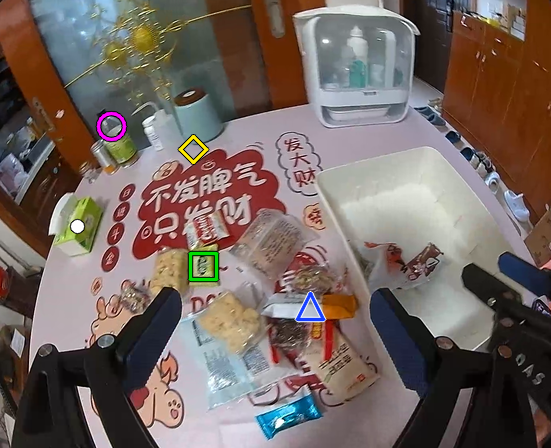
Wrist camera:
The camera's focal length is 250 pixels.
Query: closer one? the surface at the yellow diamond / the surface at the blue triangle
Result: surface at the blue triangle
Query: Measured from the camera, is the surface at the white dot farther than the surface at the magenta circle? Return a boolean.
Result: False
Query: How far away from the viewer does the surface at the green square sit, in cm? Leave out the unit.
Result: 38.0
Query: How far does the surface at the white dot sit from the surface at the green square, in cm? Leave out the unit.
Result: 34.8
